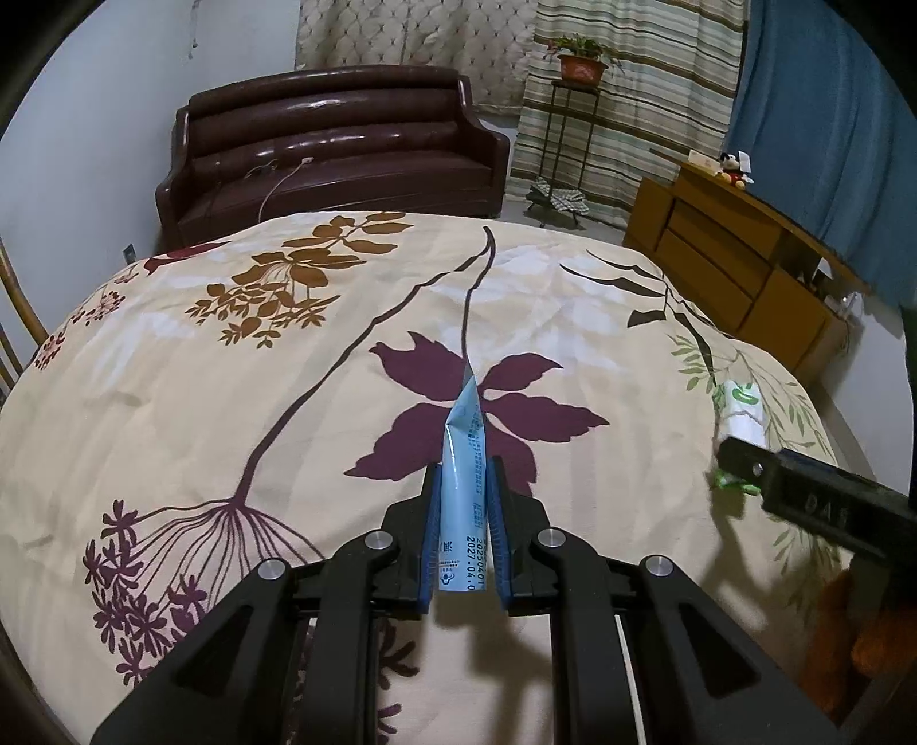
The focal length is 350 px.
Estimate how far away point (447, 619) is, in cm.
10.8
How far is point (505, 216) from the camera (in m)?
2.02
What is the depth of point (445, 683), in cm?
9.0
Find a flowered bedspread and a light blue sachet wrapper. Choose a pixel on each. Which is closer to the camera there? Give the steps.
Flowered bedspread: pixel (240, 402), depth: about 16.3 cm
Light blue sachet wrapper: pixel (463, 516), depth: about 10.3 cm
Compare the depths: 10.3 < 16.3
Answer: light blue sachet wrapper
